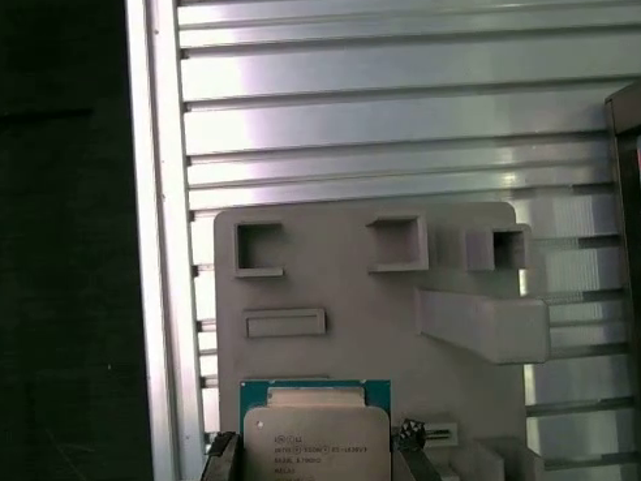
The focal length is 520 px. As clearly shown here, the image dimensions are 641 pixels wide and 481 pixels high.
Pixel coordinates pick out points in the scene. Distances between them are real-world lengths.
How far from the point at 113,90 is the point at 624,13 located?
3.581ft

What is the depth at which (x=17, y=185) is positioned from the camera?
1172 mm

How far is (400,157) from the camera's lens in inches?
15.20

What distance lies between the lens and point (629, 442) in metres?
0.389

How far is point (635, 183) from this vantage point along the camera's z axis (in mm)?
382

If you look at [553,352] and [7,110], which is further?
[7,110]

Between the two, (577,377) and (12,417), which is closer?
(577,377)

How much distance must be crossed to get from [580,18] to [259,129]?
0.840 feet

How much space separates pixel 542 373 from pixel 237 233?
9.65 inches

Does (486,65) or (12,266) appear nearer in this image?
(486,65)

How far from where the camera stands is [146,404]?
1.162 m

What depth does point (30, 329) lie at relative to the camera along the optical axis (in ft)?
3.780

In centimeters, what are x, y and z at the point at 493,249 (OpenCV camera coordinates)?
(11.0, 0.6, 34.0)

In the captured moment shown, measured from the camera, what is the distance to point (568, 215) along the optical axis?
0.394 meters

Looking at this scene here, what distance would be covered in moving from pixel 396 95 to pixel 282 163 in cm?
9.9

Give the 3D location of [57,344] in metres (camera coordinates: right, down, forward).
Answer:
(-0.612, 0.243, 1.155)

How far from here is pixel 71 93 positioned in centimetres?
119.4
